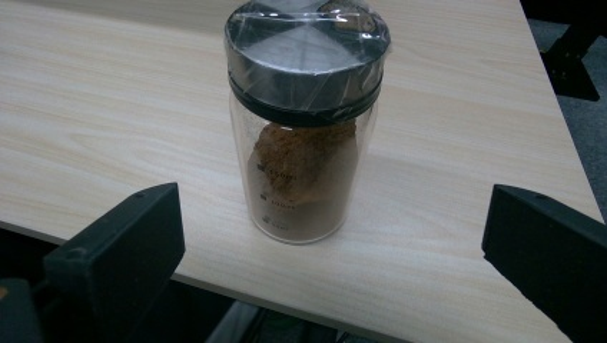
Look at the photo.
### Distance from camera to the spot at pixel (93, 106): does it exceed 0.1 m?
yes

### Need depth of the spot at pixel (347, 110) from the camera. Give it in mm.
96 mm

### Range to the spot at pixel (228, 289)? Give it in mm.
147 mm

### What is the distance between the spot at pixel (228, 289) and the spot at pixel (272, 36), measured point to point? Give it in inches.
4.5 in

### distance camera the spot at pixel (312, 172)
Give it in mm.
118 mm

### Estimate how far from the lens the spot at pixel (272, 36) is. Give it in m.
0.094 m

